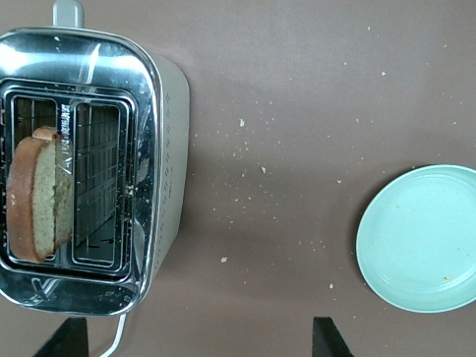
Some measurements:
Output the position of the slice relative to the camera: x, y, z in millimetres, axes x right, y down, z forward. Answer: (-141, 23, 289)
